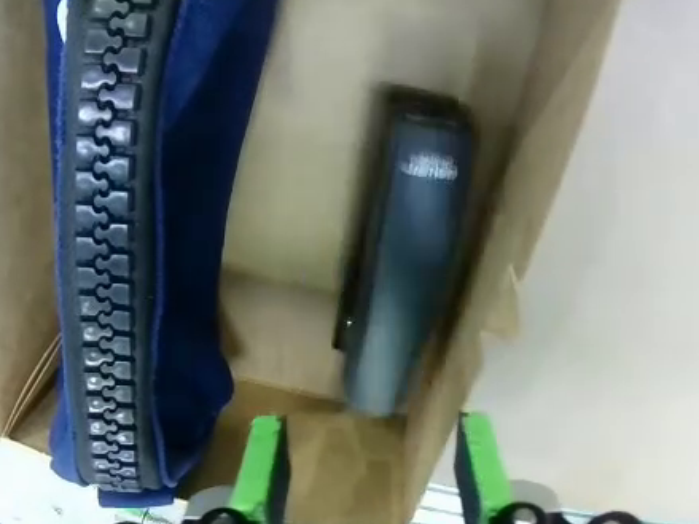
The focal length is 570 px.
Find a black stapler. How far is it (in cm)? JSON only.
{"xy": [410, 276], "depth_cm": 19.6}
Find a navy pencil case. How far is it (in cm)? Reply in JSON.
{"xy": [137, 214], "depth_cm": 12.6}
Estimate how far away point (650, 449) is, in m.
0.28
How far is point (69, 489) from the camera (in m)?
0.41
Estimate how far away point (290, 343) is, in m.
0.27
